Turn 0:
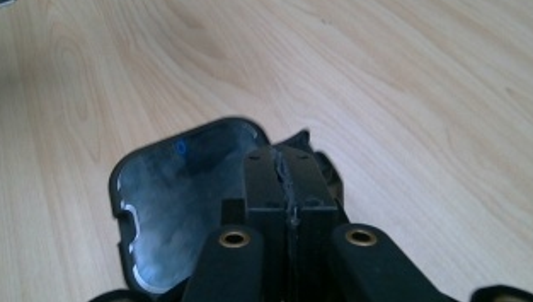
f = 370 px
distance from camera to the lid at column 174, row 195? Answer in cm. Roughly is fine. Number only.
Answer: 14
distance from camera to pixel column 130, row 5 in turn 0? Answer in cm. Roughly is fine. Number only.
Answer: 38
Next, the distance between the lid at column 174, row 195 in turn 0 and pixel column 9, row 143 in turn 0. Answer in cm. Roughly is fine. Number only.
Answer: 23
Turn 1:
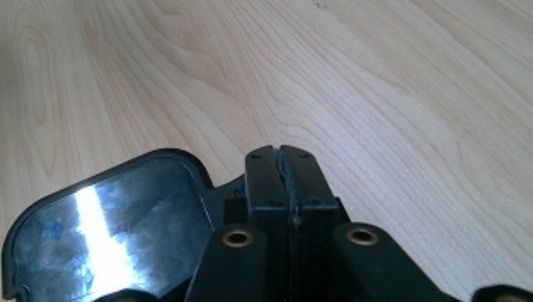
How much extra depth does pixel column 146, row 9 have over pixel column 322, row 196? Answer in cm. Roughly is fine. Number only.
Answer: 23
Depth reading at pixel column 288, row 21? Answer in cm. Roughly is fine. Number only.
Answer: 29
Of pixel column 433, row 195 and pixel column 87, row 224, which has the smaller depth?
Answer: pixel column 87, row 224
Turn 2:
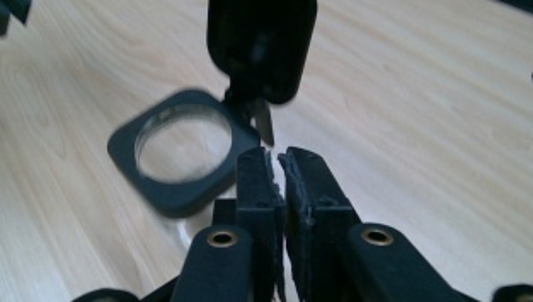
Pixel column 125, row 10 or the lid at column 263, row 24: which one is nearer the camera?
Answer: lid at column 263, row 24
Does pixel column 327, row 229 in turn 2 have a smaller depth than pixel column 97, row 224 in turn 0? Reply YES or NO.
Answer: YES
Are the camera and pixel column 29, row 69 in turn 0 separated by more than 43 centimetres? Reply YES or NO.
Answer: NO
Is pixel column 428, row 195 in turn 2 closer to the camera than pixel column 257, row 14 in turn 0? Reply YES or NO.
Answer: YES
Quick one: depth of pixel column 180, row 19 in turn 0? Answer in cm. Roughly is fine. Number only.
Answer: 36
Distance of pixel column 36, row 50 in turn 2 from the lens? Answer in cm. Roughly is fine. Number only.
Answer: 40
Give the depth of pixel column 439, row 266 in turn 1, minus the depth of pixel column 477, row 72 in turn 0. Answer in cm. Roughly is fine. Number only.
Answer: -11
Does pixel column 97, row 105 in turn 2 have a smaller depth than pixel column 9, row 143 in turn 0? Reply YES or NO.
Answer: NO
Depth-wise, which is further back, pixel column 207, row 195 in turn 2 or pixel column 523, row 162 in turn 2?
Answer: pixel column 523, row 162 in turn 2
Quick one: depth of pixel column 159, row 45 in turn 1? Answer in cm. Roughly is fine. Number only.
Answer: 29
